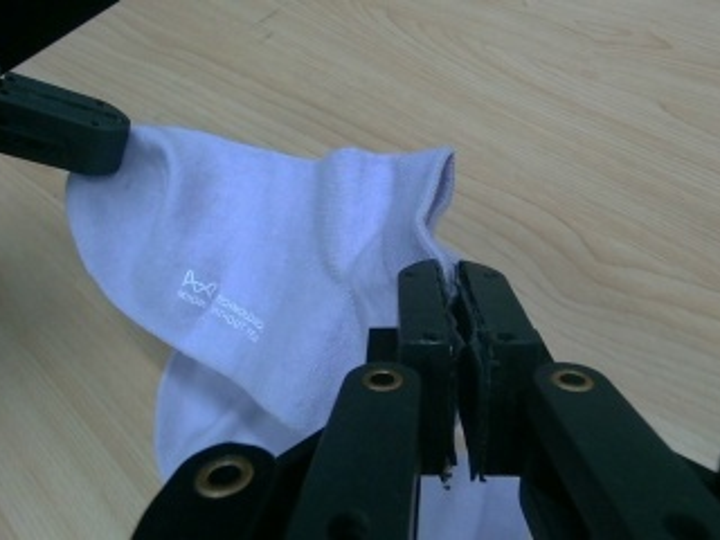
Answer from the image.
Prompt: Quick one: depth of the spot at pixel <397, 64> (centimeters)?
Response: 31.9 cm from the camera.

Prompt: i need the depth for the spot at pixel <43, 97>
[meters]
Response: Looks like 0.183 m.

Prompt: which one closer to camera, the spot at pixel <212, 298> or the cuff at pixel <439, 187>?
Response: The cuff at pixel <439, 187> is closer to the camera.

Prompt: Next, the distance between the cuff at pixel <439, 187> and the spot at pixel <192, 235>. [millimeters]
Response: roughly 98 mm

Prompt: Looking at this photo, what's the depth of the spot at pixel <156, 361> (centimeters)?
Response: Looks like 23.8 cm.

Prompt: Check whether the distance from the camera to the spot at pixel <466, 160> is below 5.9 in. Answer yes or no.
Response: no

